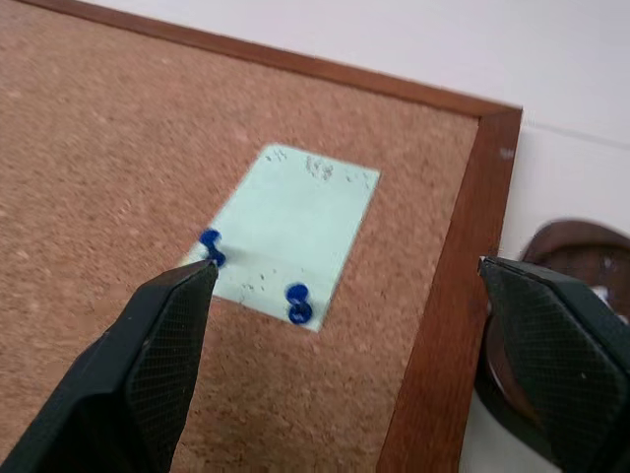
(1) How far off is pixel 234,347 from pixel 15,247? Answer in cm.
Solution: Somewhere around 8.6 cm.
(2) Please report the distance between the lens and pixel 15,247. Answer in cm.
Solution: About 13.1 cm.
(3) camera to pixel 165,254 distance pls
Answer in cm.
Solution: I'd estimate 13.1 cm.
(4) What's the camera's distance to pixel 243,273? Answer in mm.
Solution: Close to 127 mm.
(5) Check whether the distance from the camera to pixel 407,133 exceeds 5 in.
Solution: yes
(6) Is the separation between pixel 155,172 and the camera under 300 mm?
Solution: yes
